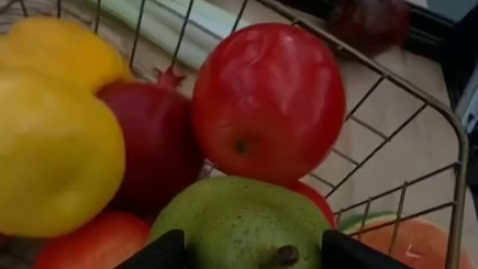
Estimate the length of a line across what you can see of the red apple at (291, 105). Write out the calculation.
Actual size ≈ 7.6 cm
Edges: (194, 85), (344, 117)
Size in the image = sqrt((344 - 194)^2 + (117 - 85)^2) = 153 px
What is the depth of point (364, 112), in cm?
39.0
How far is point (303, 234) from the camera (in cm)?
10.0
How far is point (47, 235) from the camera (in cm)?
15.1
